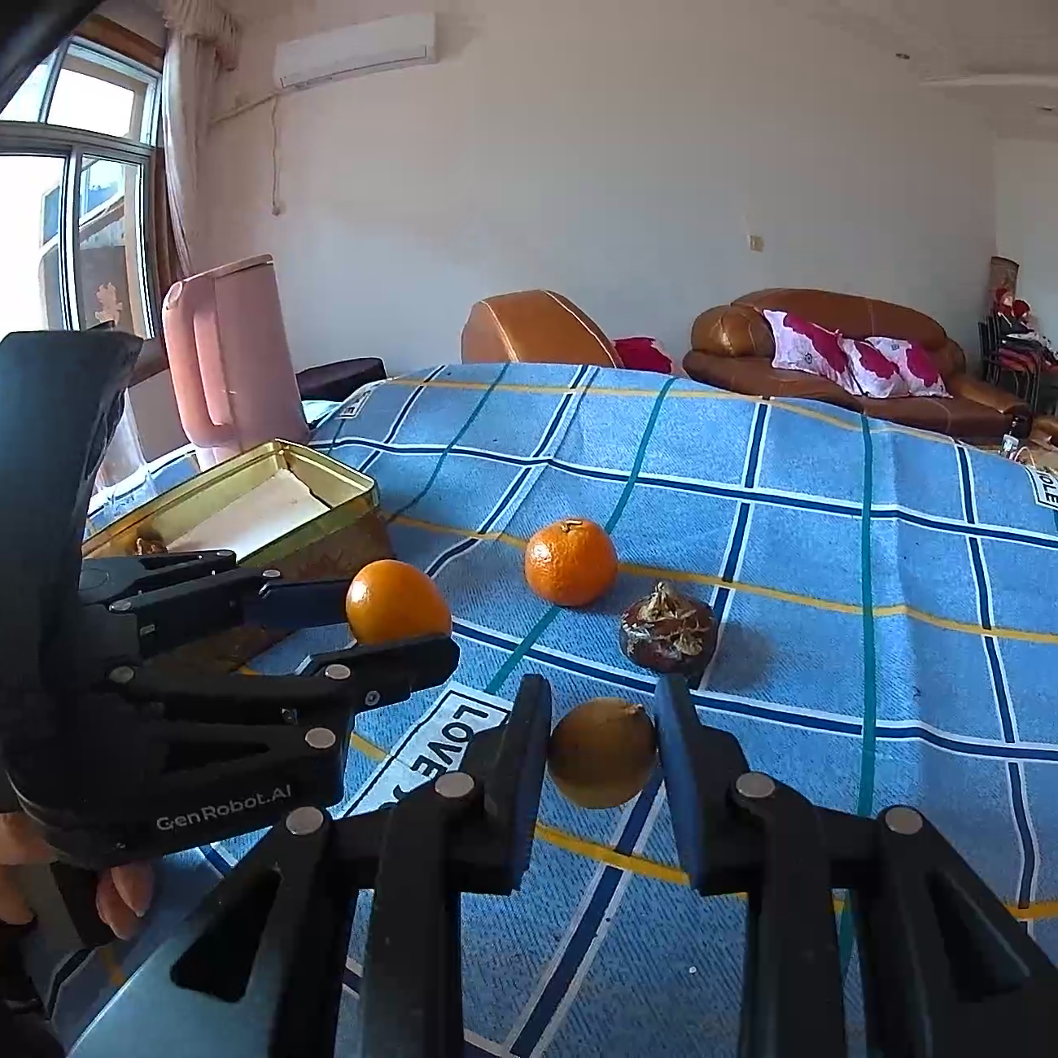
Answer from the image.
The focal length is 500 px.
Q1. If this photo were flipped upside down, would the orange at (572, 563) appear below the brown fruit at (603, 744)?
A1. yes

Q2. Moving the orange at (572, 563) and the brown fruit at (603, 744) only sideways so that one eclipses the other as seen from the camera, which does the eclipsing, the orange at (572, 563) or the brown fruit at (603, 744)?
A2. the brown fruit

